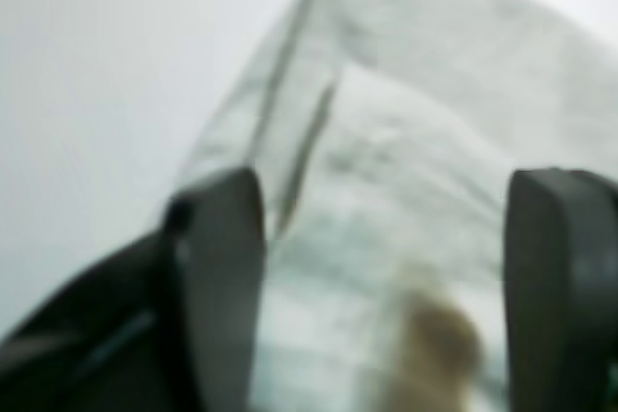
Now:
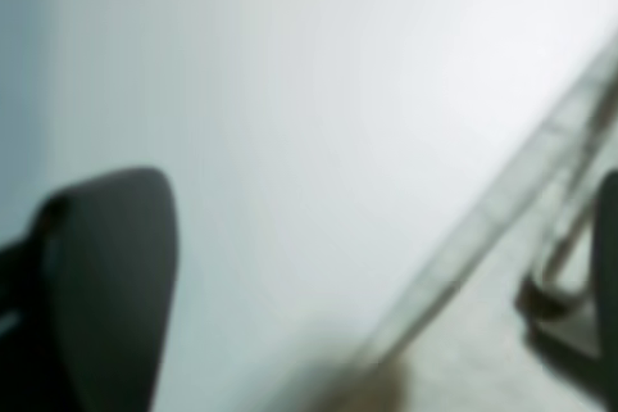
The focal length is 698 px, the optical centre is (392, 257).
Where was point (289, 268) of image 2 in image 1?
out of view
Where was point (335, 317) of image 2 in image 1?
out of view
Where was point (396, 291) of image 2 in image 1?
out of view
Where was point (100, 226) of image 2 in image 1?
on the gripper
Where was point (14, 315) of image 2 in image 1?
on the gripper
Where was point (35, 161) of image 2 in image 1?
out of view
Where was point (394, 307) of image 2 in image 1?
out of view
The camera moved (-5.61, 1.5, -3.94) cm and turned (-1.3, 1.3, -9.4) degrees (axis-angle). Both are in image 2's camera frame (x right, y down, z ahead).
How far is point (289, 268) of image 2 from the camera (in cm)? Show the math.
Match in image 1: out of view, so can't triangulate
Depth ≈ 17.9 cm
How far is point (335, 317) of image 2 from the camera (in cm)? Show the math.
Match in image 1: out of view, so can't triangulate
Depth ≈ 17.9 cm
